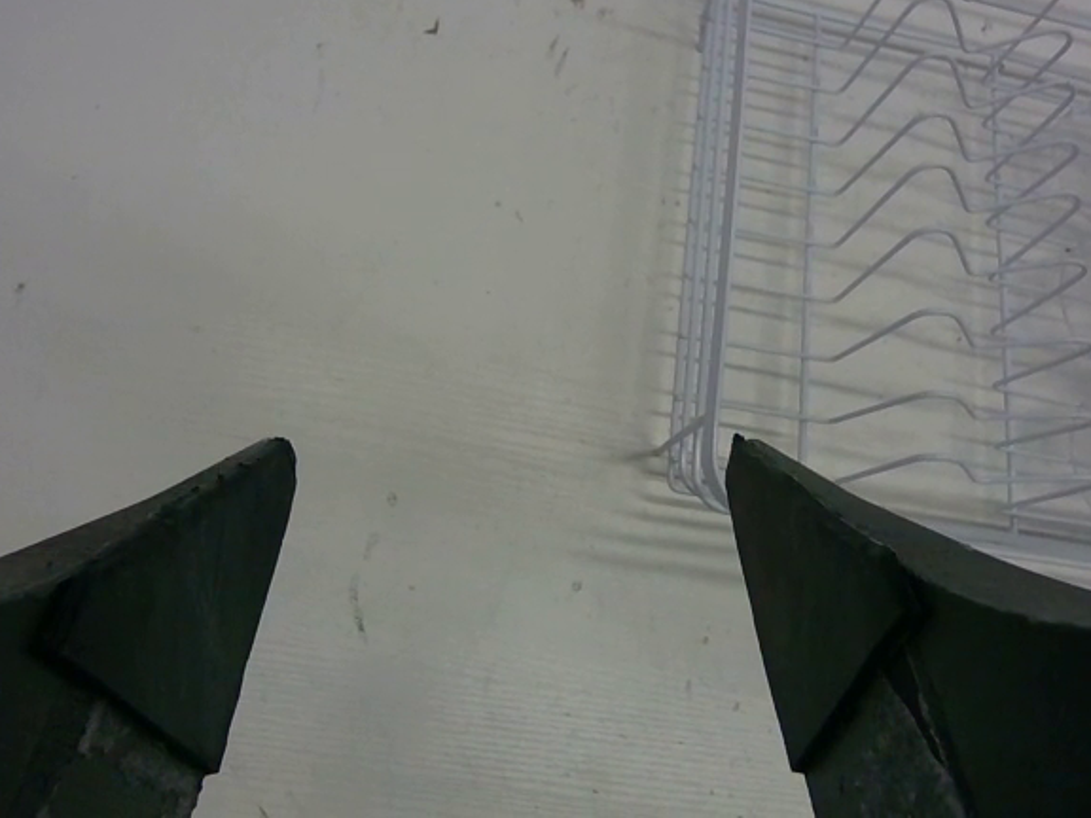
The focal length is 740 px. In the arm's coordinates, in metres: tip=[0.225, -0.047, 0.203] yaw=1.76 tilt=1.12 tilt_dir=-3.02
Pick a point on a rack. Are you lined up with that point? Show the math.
Rack: at (887, 315)
Going straight down, the gripper lands at: (460, 540)
Gap right in the image ≈ 0.223 m
Gap up in the image ≈ 0.117 m
Image right, in the arm's axes = (cos(yaw), sin(yaw)) = (cos(1.76), sin(1.76)) = (-0.188, 0.982)
Image up, in the arm's axes = (-sin(yaw), cos(yaw)) = (-0.982, -0.188)
Move = gap right × image right + gap up × image up = 0.223 × (-0.188, 0.982) + 0.117 × (-0.982, -0.188) = (-0.157, 0.197) m
Goal = tip + move = (0.225, -0.047) + (-0.157, 0.197) = (0.068, 0.150) m
Distance to move = √((-0.157)² + 0.197²) = 0.252 m
Lined up (within 0.02 m)? 0.252 ≥ 0.02, so no
